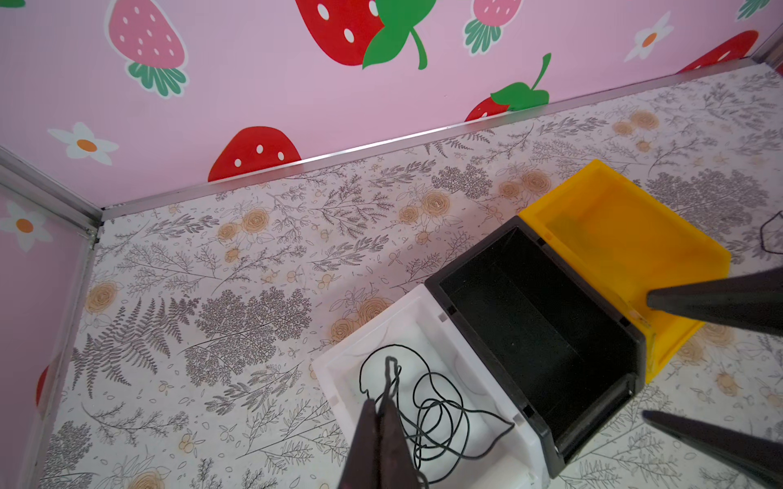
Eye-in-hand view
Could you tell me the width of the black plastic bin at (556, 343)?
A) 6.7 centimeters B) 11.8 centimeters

B

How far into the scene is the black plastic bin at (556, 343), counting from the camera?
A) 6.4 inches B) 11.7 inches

B

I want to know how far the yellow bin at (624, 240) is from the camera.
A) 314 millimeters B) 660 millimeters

A

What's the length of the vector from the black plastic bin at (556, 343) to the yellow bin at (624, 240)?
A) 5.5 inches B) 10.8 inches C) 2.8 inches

A

